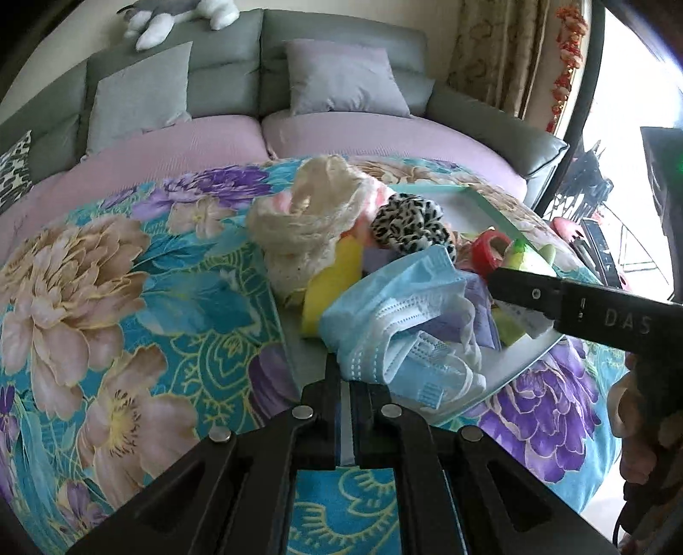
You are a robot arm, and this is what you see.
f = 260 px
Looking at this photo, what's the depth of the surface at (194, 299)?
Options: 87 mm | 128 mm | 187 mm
187 mm
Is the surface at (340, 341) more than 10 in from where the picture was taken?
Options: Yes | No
No
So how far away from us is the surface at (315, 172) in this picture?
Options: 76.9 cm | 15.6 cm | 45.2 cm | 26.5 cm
15.6 cm
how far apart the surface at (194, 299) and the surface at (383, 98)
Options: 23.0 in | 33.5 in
33.5 in
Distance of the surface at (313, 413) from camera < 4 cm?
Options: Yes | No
No
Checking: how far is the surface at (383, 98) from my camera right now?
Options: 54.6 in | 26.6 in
26.6 in
